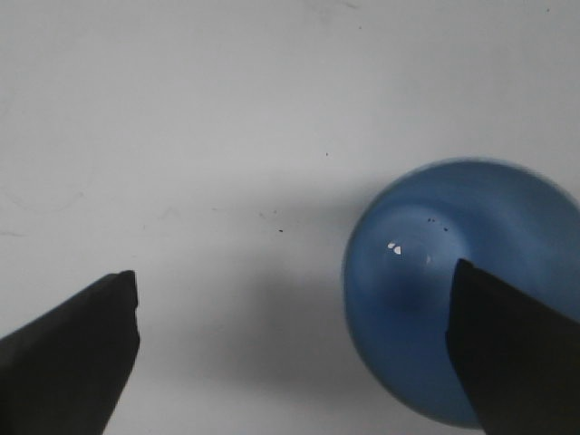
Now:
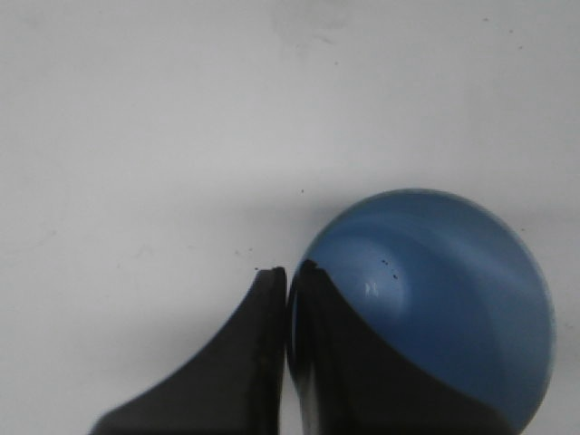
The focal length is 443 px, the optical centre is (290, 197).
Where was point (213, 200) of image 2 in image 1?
[240, 160]
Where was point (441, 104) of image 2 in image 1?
[473, 62]
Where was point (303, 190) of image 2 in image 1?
[330, 150]
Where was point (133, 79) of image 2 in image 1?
[161, 40]
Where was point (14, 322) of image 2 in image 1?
[47, 279]
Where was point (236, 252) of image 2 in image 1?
[263, 212]
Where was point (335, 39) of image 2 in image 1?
out of view
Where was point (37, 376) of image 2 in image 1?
hidden
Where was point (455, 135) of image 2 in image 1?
[487, 93]
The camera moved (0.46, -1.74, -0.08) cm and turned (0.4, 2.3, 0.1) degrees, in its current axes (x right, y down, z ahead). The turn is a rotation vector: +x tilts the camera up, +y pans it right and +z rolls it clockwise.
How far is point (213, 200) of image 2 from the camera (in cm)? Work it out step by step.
In image 1: (240, 160)
Lens distortion: small
Corrected for the turn = (240, 160) rotated by (-0.4, -2.3, -0.1) degrees = (222, 163)
Parallax in y = 163 − 200 = -37 px
Pixels from centre = 163 − 197 = -34 px
Depth = (focal length × move down − pixels from centre × move ahead) / parallax = (443 × (-1.74) − (-34) × (-0.08)) / (-37) = (-770.82 − 2.72) / (-37) = -773.54 / (-37) = 20.9 cm
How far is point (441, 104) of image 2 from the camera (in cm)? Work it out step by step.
In image 1: (473, 62)
Lens distortion: small
Corrected for the turn = (473, 62) rotated by (-0.4, -2.3, -0.1) degrees = (452, 67)
Parallax in y = 67 − 104 = -37 px
Pixels from centre = 67 − 197 = -130 px
Depth = (focal length × move down − pixels from centre × move ahead) / parallax = (443 × (-1.74) − (-130) × (-0.08)) / (-37) = (-770.82 − 10.4) / (-37) = -781.22 / (-37) = 21.1 cm
